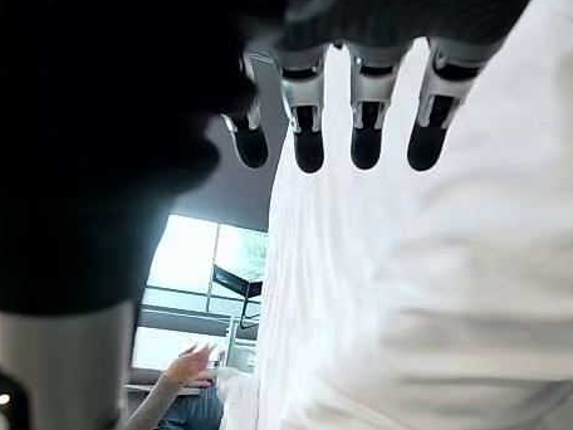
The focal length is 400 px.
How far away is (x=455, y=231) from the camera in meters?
0.239

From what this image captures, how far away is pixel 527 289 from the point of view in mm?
197

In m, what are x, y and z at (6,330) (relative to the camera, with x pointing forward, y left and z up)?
(0.061, 0.042, -0.017)

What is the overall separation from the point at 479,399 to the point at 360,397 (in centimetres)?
11.9

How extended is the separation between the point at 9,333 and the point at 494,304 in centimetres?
22.2

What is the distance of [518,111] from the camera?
20.5 cm

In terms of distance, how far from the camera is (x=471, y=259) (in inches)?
8.87

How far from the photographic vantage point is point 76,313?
0.204ft

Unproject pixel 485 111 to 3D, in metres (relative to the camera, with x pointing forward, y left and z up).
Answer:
(0.227, -0.114, 0.059)

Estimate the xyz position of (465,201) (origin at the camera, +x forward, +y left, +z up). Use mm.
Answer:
(234, -107, 8)

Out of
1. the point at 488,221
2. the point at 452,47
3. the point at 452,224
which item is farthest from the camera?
the point at 452,224

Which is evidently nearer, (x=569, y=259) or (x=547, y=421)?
(x=569, y=259)

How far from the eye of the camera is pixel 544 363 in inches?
8.27

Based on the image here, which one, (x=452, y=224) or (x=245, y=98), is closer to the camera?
(x=245, y=98)

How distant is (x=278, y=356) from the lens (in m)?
0.708

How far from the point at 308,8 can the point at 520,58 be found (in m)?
0.189

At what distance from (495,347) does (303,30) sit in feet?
0.718

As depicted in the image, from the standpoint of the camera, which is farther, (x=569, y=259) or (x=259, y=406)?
(x=259, y=406)

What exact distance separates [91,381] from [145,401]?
1.050 m

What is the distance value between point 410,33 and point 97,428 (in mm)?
96

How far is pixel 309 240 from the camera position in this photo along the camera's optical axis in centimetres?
66.2

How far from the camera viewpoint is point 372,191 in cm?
38.8

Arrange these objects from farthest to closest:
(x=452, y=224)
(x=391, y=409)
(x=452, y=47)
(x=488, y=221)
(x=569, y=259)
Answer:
(x=391, y=409), (x=452, y=224), (x=488, y=221), (x=569, y=259), (x=452, y=47)
